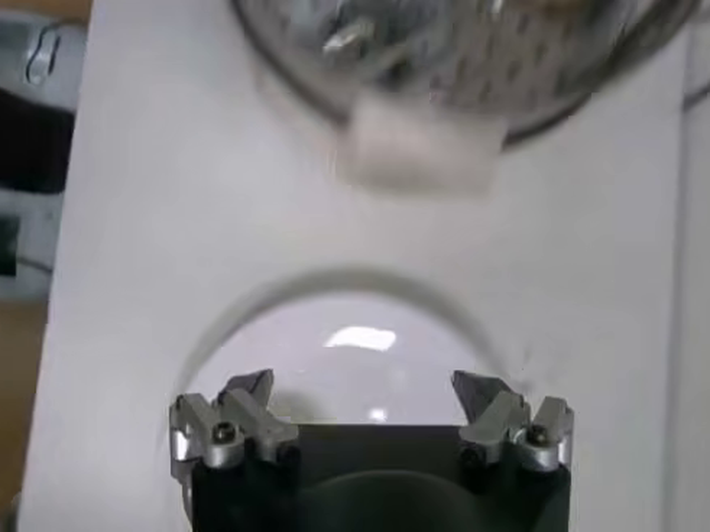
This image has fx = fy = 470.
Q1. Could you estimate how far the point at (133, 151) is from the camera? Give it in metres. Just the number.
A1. 0.410

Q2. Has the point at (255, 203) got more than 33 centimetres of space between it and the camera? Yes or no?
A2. yes

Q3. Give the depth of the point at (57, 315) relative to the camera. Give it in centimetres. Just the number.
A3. 39.5

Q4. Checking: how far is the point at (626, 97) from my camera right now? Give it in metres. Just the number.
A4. 0.457

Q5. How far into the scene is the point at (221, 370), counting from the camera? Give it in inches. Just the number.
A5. 15.6

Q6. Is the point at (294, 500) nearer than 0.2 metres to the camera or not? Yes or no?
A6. yes

